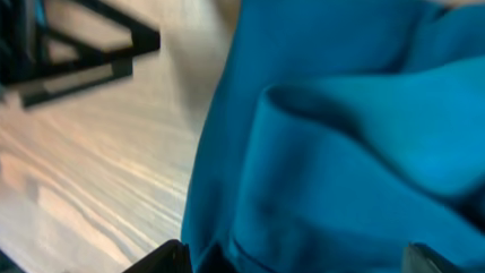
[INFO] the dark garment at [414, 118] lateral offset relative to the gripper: right by 6.5 cm
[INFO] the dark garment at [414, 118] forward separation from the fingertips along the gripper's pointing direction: 11.7 cm
